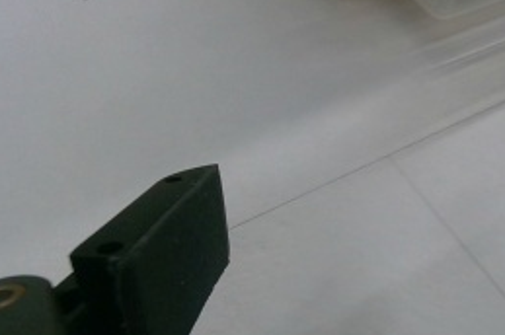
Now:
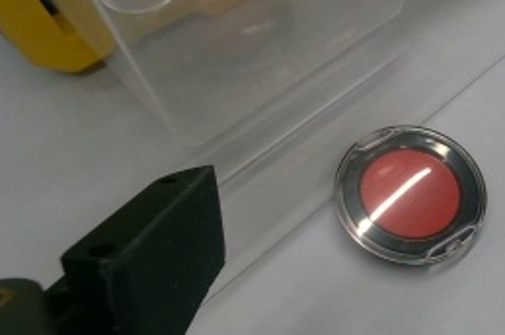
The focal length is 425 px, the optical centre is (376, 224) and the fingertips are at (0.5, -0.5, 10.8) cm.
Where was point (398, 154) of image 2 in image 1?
out of view
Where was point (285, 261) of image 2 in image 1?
[492, 122]
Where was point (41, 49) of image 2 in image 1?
out of view
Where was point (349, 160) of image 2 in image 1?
out of view
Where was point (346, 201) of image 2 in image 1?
out of view
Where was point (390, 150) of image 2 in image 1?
out of view
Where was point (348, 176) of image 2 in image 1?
out of view
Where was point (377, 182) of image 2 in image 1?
out of view
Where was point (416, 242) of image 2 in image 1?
out of view
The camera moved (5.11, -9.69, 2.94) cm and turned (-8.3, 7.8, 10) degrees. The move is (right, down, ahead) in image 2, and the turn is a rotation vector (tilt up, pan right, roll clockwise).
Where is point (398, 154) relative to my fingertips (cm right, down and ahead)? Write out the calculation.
In image 1: out of view, so can't triangulate
Estimated depth ≈ 17.9 cm
Right of the camera = (x - centre x) × depth / focal length = (398 - 376) × 17.9 / 425 = 0.9 cm
Down from the camera = (y - centre y) × depth / focal length = (154 - 224) × 17.9 / 425 = -2.9 cm
Offset = (right, down, depth) - fingertips = (0.9, -2.9, 17.9) - (0.5, -0.5, 10.8) = (0.4, -2.4, 7.1) cm
If I closed now, would that point be between the fingertips? no
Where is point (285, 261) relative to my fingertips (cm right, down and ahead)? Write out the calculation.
In image 1: (492, 122)
Lens distortion: small
Without the rotation = (492, 122) rotated by (8.3, -7.8, -10) degrees = (411, 43)
Parallax in y = 43 - 261 = -218 px
Pixels from centre = 43 - 224 = -181 px
Depth = (focal length × move down - pixels from centre × move ahead) / parallax = (425 × (-9.69) - (-181) × 2.94) / (-218) = (-4118.25 - (-532.14)) / (-218) = -3586.11 / (-218) = 16.5 cm
Right of the camera = (x - centre x) × depth / focal length = (285 - 376) × 16.5 / 425 = -3.5 cm
Down from the camera = (y - centre y) × depth / focal length = (261 - 224) × 16.5 / 425 = 1.4 cm
Offset = (right, down, depth) - fingertips = (-3.5, 1.4, 16.5) - (0.5, -0.5, 10.8) = (-4.0, 1.9, 5.7) cm
If I closed now, would that point be between the fingertips? no
